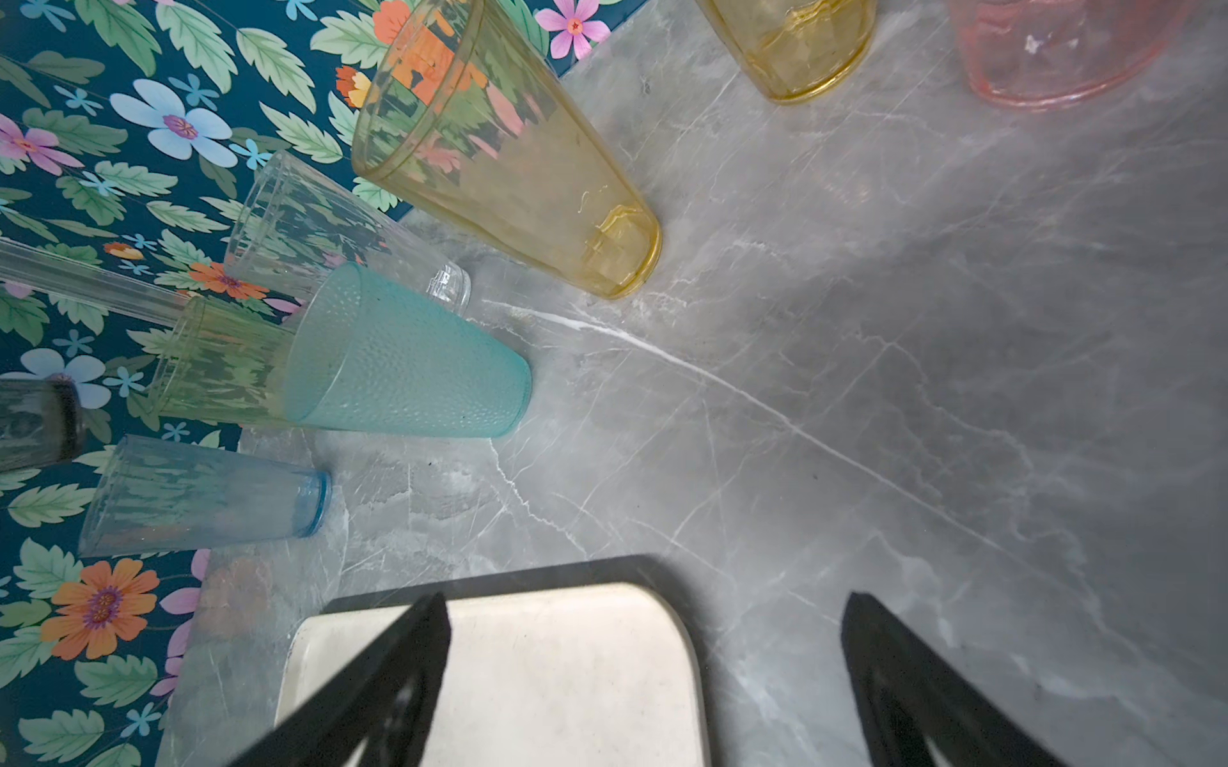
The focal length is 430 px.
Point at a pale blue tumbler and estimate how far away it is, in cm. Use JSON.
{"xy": [390, 369], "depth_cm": 20.9}
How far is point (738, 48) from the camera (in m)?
0.205
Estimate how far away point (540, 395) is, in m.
0.285
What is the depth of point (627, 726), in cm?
18.8
